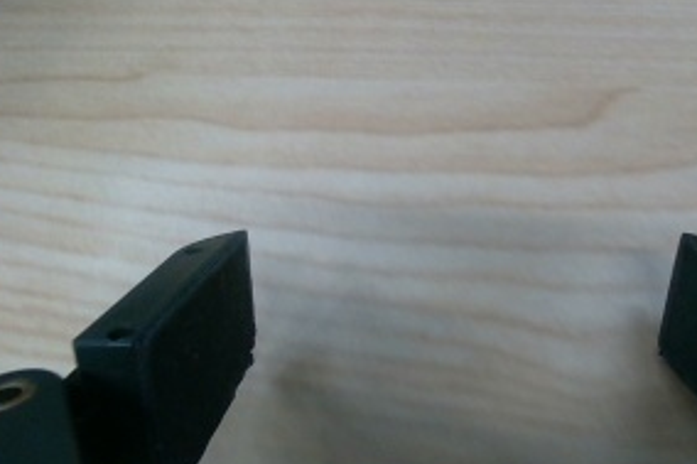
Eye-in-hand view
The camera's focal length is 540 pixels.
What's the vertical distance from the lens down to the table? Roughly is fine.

4 inches.

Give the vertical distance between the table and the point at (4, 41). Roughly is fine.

0 inches.

